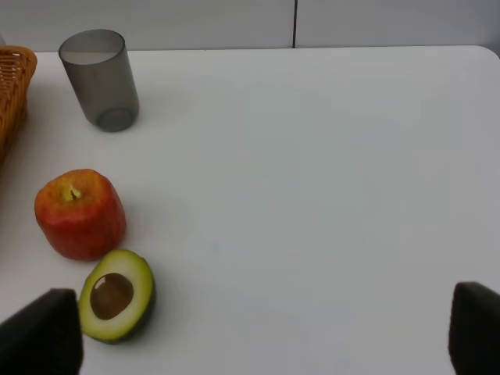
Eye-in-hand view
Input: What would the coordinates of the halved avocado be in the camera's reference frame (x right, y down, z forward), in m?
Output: -0.103, 0.081, 0.369
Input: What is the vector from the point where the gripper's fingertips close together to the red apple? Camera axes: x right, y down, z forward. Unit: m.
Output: -0.147, -0.012, 0.281
